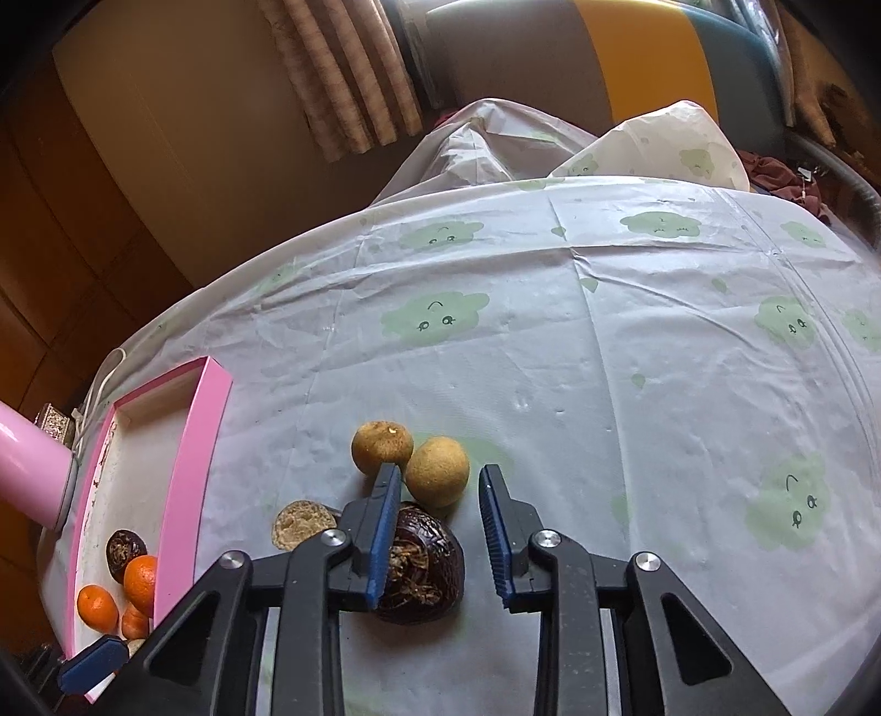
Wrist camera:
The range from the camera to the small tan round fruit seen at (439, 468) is 12.1cm.
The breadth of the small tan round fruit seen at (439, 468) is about 2.6cm.
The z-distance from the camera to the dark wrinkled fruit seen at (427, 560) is 10.2cm.
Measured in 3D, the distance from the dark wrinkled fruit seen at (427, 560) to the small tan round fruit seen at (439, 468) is 3.4cm.
